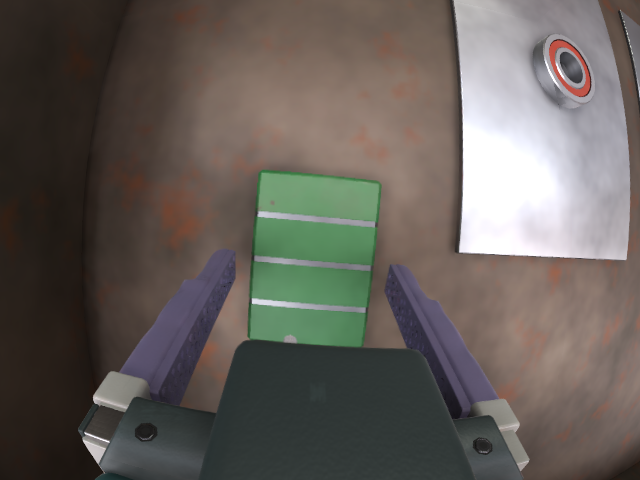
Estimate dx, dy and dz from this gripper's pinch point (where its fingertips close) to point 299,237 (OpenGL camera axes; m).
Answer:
(-0.007, 0.018, -0.010)

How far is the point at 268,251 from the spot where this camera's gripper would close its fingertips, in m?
0.028

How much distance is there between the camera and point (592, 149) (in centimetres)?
19.2

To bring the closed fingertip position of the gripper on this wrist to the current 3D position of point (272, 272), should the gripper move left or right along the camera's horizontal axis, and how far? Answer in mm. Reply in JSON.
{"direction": "left", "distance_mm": 23}

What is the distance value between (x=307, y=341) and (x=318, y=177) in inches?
3.74

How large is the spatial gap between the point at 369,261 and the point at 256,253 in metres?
0.064

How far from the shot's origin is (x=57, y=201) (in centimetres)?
15.2

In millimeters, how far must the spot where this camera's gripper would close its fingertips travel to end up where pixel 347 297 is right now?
29

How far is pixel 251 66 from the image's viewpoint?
182mm

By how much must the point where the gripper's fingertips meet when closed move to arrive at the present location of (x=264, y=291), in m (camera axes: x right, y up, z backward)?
(-0.027, -0.013, -0.011)

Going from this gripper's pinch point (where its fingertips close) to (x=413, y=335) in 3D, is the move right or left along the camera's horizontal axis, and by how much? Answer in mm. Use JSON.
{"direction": "right", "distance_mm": 42}

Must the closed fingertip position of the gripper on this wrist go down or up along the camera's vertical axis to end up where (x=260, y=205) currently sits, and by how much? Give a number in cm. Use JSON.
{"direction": "up", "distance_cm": 3.6}

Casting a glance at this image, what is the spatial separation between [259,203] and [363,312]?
87mm

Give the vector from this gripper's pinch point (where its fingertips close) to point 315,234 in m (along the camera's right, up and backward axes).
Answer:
(0.002, 0.020, -0.010)

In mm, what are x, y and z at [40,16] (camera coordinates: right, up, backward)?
(-152, 122, -95)

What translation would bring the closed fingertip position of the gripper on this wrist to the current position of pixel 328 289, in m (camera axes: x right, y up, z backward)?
(0.009, -0.011, -0.013)

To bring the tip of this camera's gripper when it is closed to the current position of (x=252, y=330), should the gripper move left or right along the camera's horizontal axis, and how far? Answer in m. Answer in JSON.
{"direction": "left", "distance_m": 0.035}

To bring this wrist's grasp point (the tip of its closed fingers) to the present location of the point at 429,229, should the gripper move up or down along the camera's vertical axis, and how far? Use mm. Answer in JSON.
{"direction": "up", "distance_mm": 23}

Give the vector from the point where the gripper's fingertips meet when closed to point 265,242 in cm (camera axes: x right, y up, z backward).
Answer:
(-2.6, 1.5, -0.9)

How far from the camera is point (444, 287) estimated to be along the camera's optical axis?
7.84 inches
